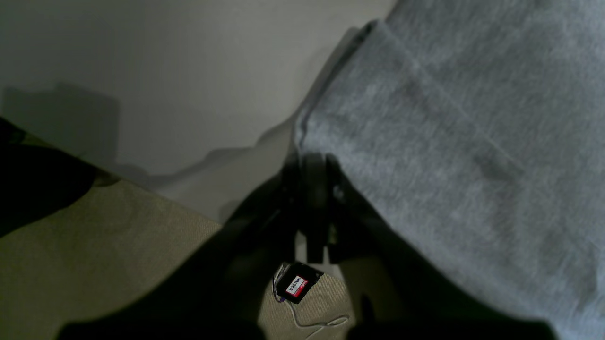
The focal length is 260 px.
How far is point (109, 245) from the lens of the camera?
811 millimetres

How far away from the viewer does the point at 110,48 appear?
11.8 centimetres

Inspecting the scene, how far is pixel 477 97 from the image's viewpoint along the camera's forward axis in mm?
151

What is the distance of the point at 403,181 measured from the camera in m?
0.15

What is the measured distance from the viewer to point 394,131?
0.15 m

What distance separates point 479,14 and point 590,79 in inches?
3.47

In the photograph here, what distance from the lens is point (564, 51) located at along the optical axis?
15.0 centimetres

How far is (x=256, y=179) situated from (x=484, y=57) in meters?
0.15

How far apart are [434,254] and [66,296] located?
115.5 centimetres

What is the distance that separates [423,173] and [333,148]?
0.06 metres

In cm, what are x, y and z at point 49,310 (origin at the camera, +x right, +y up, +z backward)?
(-85.9, -46.1, -83.5)

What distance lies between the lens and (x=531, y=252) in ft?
0.58

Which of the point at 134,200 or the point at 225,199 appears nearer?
the point at 225,199

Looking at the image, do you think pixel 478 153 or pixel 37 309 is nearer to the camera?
pixel 478 153

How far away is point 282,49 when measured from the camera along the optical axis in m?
0.13

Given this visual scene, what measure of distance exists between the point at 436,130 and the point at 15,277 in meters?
1.25

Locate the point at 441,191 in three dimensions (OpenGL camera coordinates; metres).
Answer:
(0.083, -0.012, -0.158)

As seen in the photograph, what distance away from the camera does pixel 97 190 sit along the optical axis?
0.77m

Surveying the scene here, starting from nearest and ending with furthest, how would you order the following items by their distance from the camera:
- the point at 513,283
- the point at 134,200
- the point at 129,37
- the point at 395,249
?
the point at 395,249 < the point at 129,37 < the point at 513,283 < the point at 134,200

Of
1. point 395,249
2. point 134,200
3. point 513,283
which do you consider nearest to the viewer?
point 395,249

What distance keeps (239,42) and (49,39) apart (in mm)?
84

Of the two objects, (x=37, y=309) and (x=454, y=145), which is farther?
(x=37, y=309)

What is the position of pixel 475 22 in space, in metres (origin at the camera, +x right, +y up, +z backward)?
(0.092, 0.083, -0.140)
